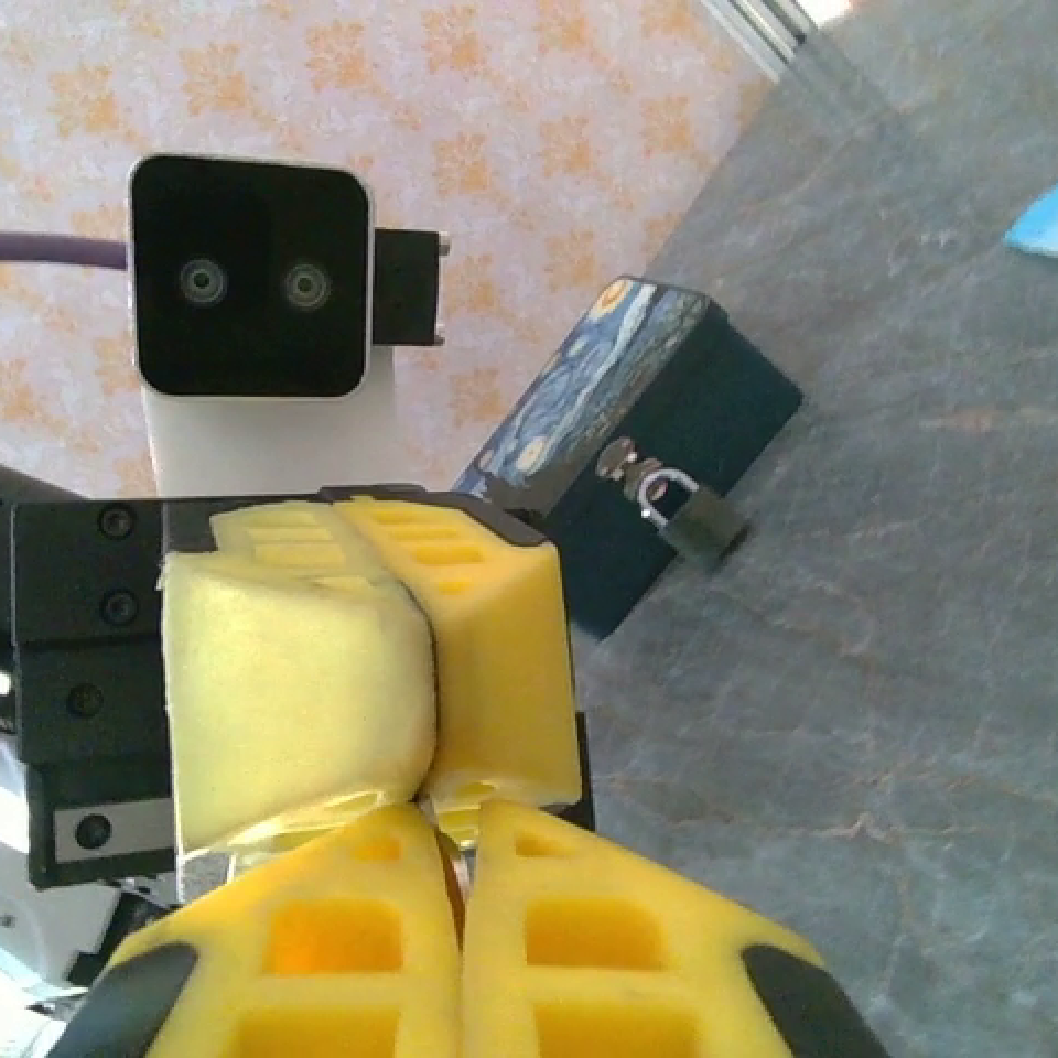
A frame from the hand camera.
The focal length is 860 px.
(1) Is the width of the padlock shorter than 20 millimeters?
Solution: no
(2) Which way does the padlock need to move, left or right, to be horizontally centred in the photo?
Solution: left
